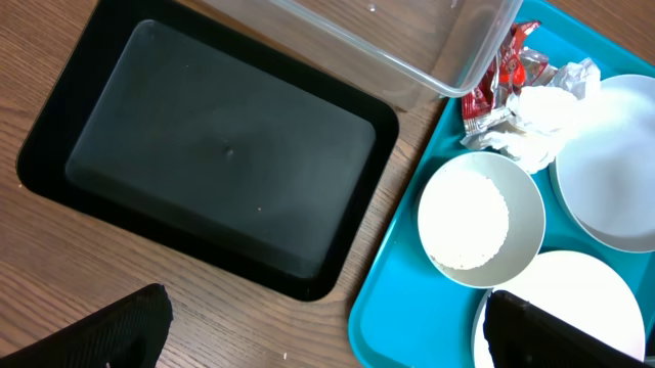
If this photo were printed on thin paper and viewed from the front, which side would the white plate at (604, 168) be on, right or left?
right
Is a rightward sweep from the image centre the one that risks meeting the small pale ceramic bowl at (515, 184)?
yes
